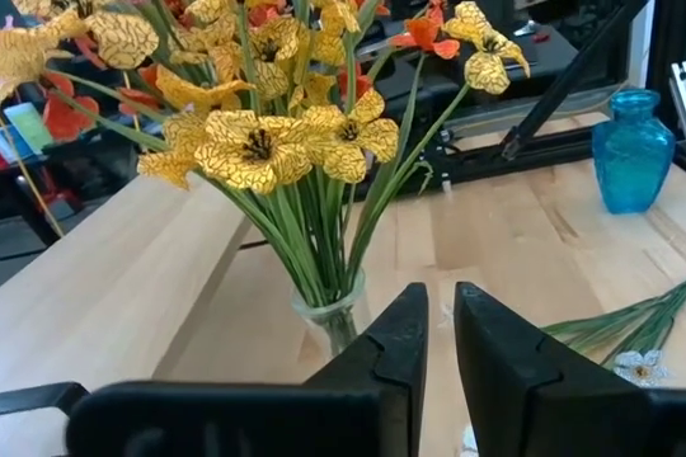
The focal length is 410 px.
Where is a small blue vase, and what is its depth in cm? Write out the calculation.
Position in the image: (633, 140)
Endpoints: (626, 90), (642, 210)
Size in the image = sqrt((642 - 626)^2 + (210 - 90)^2) = 121 px
Physical size ≈ 13.4 cm
Distance from the camera = focal length * physical size / size in the image = 410 * 13.4 / 121 = 45.4 cm
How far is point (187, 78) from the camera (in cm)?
14.7
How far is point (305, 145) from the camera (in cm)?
15.3
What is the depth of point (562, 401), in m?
0.05
